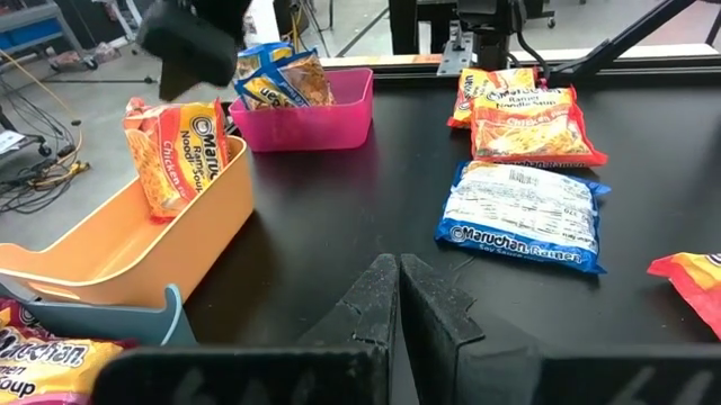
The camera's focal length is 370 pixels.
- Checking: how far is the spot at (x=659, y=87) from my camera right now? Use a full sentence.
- The camera sees the spot at (x=659, y=87) at a depth of 51.5 cm.
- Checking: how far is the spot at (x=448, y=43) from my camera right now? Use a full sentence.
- The camera sees the spot at (x=448, y=43) at a depth of 72.0 cm.
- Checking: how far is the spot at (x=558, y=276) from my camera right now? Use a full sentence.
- The camera sees the spot at (x=558, y=276) at a depth of 29.4 cm.
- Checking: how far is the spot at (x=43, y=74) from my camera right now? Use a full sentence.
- The camera sees the spot at (x=43, y=74) at a depth of 402.2 cm.
